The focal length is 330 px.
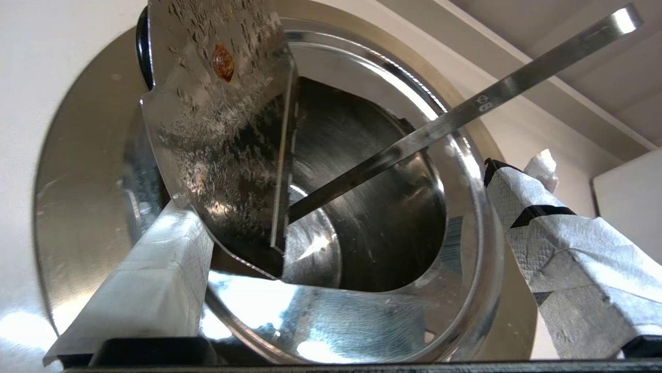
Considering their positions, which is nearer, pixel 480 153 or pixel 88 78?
pixel 88 78

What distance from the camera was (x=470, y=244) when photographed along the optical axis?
234mm

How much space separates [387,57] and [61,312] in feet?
0.793

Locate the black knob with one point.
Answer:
(143, 57)

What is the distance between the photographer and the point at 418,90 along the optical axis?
0.862ft

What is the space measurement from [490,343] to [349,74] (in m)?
0.204

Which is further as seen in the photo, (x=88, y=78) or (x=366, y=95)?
(x=366, y=95)

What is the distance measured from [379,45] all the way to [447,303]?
0.634ft

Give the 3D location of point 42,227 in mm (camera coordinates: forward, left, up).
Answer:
(134, 118, -16)

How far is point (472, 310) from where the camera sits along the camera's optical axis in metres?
0.211

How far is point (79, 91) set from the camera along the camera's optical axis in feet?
0.532

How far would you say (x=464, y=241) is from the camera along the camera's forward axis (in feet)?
0.767

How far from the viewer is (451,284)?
8.53 inches

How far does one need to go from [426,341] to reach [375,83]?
0.180 m

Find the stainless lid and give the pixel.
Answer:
(217, 129)

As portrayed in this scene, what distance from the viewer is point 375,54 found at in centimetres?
24.9

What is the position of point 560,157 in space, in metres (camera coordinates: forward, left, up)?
(0.393, -0.270, 0.036)

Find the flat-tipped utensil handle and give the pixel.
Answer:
[465, 111]

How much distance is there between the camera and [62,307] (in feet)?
0.414
